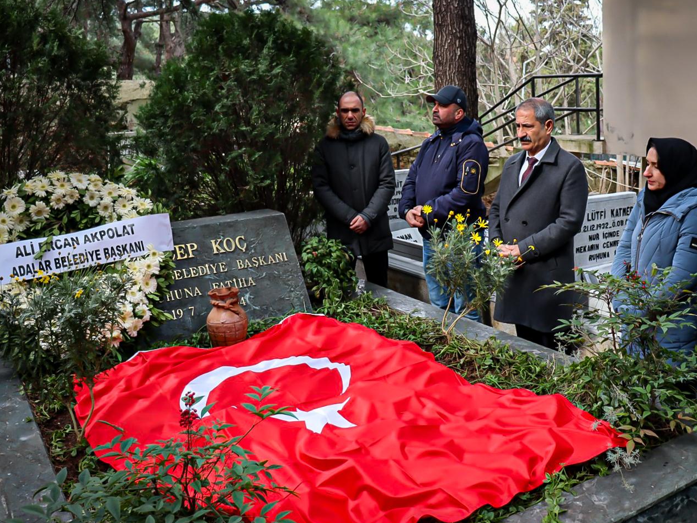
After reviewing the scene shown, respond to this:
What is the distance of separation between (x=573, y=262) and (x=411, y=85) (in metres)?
13.7

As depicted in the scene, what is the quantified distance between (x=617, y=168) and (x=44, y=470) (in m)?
10.9

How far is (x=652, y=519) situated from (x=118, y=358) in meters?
3.12

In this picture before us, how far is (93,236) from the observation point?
501cm

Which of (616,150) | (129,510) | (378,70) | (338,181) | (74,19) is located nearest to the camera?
(129,510)

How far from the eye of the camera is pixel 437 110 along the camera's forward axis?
5.24m

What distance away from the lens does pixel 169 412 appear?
3.92 metres

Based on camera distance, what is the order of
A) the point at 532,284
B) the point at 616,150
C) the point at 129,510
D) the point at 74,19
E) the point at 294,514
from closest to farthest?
1. the point at 129,510
2. the point at 294,514
3. the point at 532,284
4. the point at 74,19
5. the point at 616,150

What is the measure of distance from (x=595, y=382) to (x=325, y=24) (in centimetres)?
1305

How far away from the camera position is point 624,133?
984 cm

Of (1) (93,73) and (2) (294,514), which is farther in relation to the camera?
(1) (93,73)

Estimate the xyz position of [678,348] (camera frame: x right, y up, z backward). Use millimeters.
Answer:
(1669, -441, -3819)

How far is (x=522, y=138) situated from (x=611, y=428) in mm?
2022

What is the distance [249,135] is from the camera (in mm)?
5852

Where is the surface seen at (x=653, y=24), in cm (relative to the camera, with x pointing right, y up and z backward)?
(363, 283, -899)

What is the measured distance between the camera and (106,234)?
16.6ft

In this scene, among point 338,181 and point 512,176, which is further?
point 338,181

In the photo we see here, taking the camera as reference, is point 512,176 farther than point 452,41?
No

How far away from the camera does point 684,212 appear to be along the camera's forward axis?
3.78 m

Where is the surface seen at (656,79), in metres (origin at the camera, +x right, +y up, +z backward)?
(3.68, 2.18, -9.02)

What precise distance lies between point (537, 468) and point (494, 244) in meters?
1.97

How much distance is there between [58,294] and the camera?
3736mm

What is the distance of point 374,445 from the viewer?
336 centimetres
